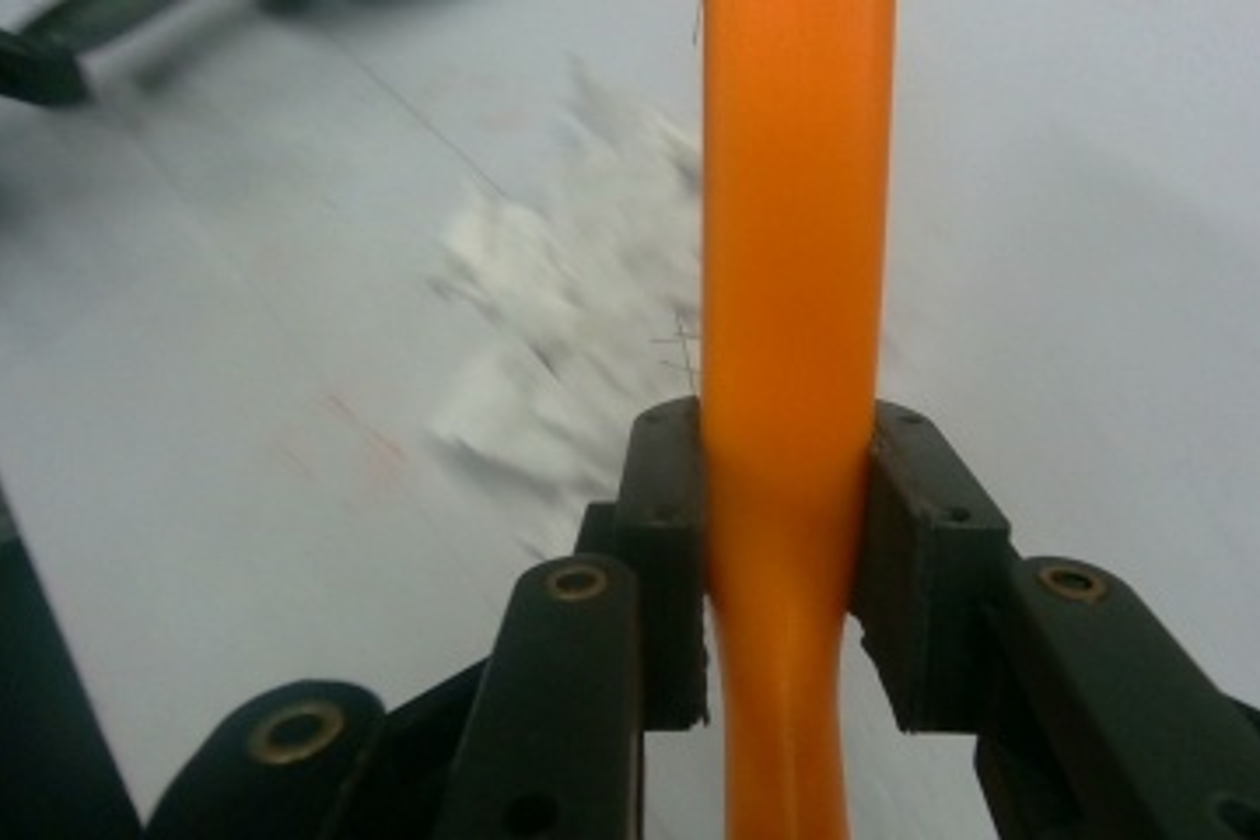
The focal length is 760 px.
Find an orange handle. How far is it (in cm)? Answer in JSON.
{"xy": [796, 50], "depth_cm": 8.1}
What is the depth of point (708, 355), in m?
0.091
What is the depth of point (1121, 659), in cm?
6.0
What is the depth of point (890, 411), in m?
0.108
